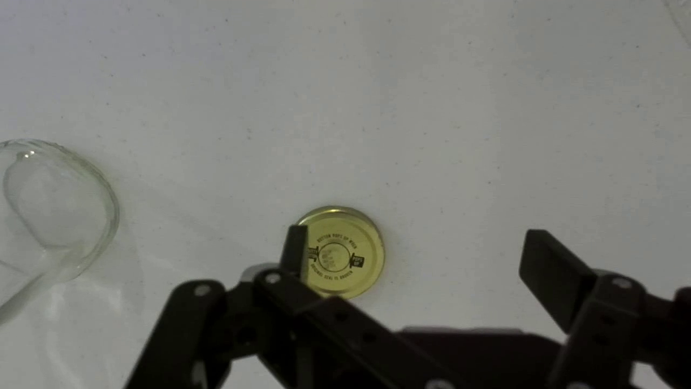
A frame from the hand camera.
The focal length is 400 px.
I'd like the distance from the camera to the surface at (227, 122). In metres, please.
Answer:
0.243
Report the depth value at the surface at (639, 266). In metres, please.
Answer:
0.270
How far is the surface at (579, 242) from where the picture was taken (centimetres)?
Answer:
26.4
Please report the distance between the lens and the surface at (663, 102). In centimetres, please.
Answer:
23.6
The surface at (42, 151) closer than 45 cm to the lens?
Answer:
Yes
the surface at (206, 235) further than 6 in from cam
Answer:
Yes
